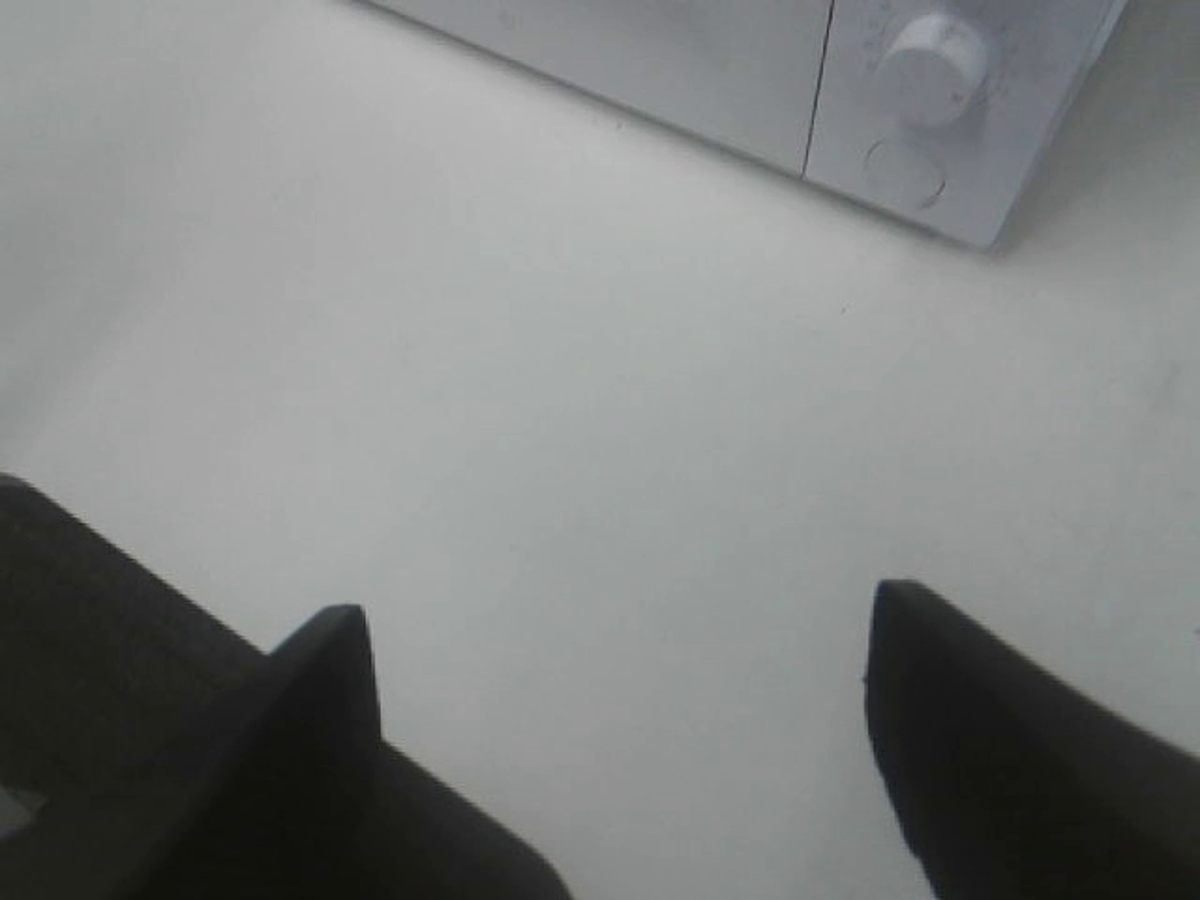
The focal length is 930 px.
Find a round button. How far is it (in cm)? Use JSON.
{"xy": [906, 177], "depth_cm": 40.5}
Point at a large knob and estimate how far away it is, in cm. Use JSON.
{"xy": [930, 75], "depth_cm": 34.7}
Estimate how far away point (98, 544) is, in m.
0.414
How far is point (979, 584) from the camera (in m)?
0.385
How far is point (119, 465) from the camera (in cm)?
43.4
